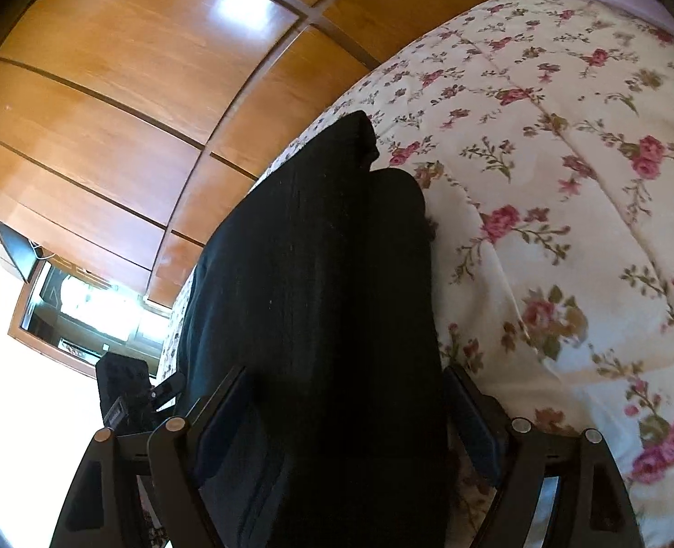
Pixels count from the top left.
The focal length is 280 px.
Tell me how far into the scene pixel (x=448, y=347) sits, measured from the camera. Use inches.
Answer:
4.2
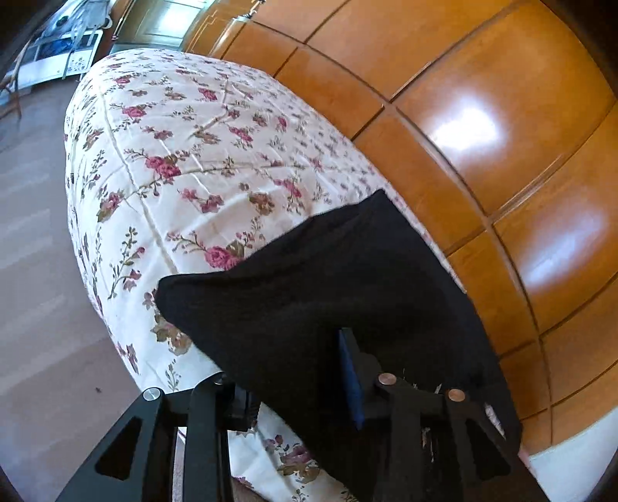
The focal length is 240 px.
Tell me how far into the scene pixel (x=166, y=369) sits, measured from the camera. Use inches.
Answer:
3.7
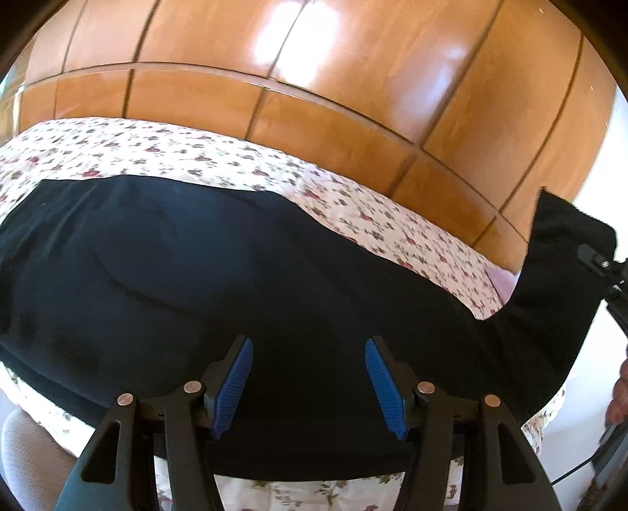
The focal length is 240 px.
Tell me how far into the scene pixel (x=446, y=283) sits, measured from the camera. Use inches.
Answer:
14.7
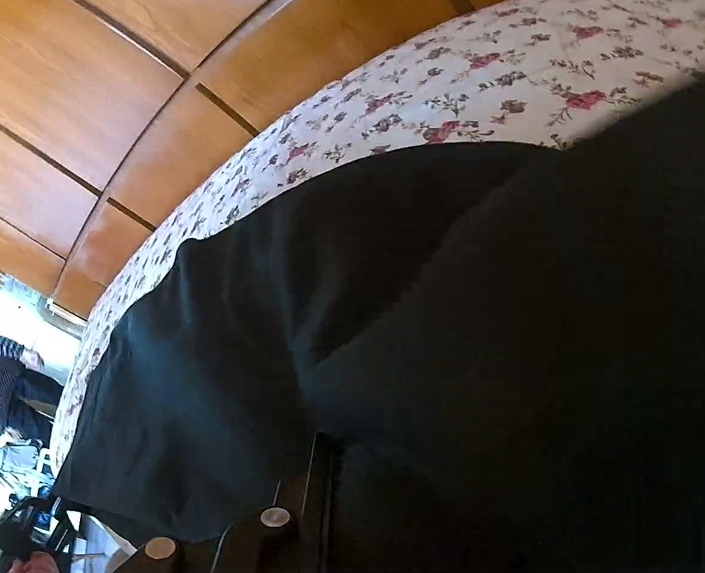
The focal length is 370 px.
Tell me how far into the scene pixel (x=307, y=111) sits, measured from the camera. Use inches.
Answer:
17.5
